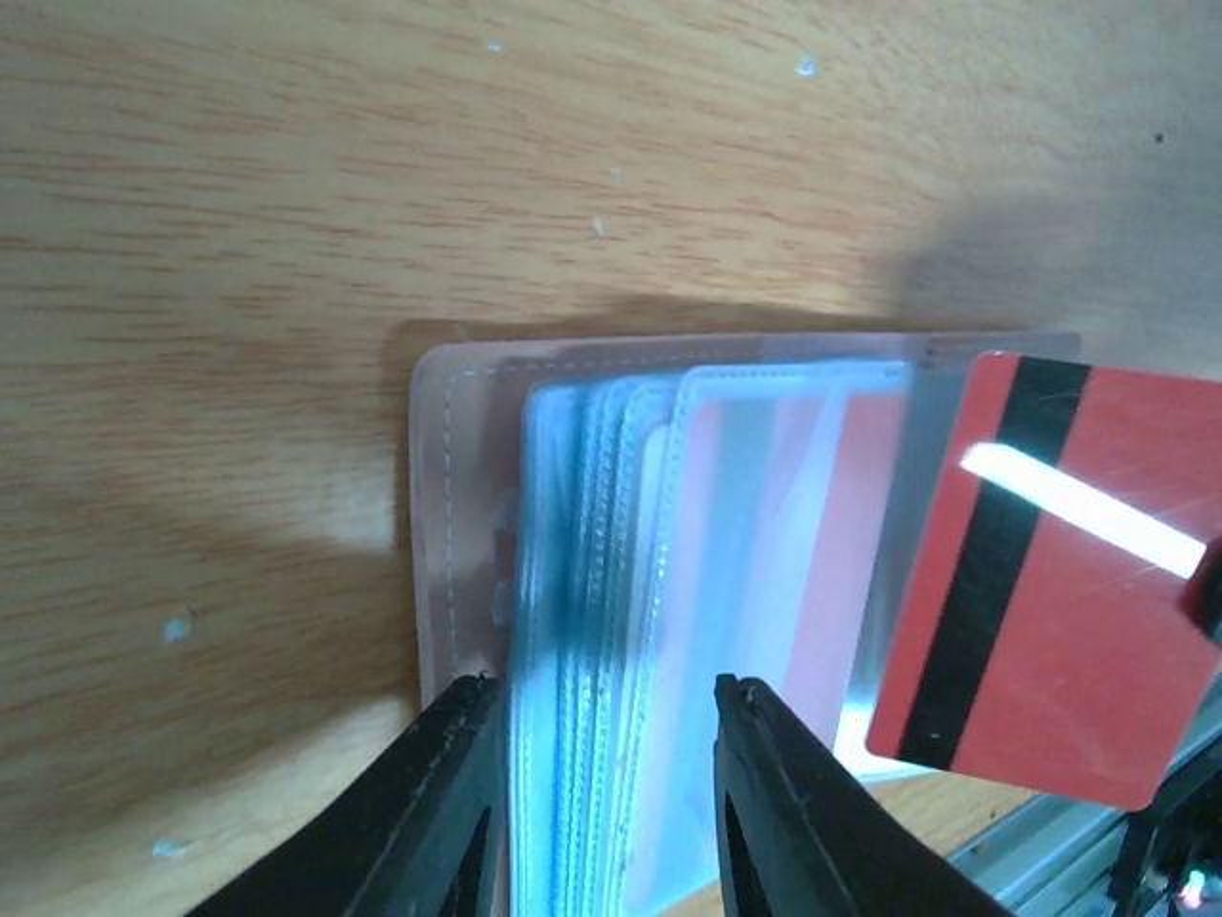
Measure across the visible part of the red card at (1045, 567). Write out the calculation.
Physical span ≈ 4.4 cm
Opposite edges: (925, 539), (1189, 602)
Apparent span = √((1189 - 925)² + (602 - 539)²) = 271 px
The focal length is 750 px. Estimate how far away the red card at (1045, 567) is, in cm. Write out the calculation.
Distance = focal length · physical span / apparent span = 750 · 4.4 / 271 = 12.2 cm
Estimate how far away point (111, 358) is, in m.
0.073
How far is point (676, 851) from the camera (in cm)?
12.4
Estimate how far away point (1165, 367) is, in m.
0.223
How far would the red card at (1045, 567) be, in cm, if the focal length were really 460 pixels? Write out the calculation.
Distance = focal length · physical span / apparent span = 460 · 4.4 / 271 = 7.5 cm
